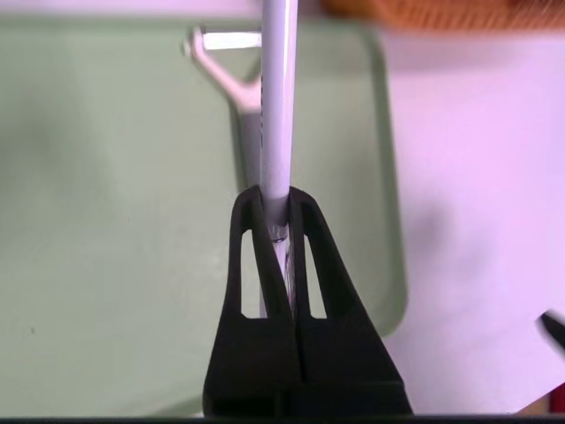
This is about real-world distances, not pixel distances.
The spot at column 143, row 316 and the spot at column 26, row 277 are 7.6 cm apart.
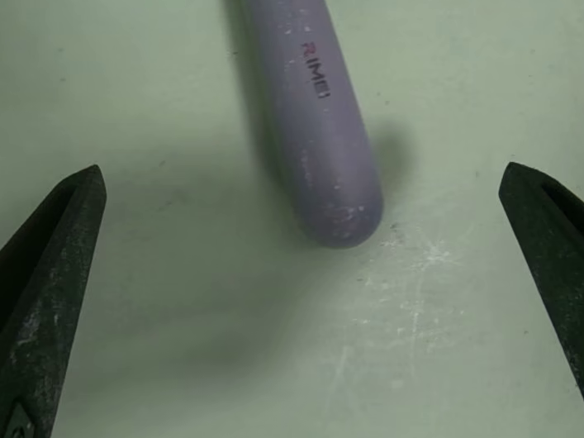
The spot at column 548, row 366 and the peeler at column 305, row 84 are 12.0 cm apart.
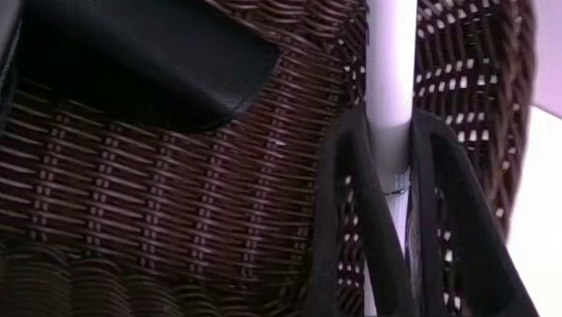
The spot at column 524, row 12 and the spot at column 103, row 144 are 17.9 cm apart.
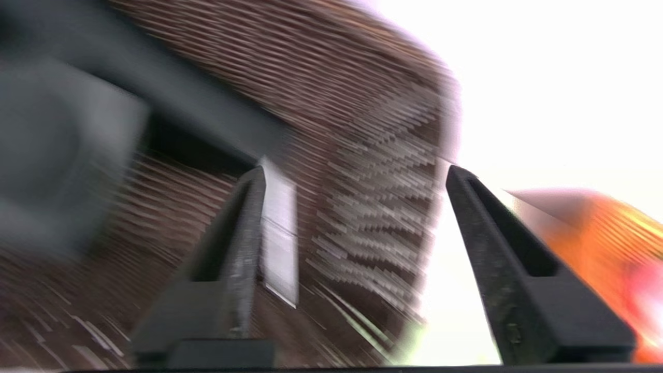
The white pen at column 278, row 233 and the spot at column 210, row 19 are 15.3 cm apart.
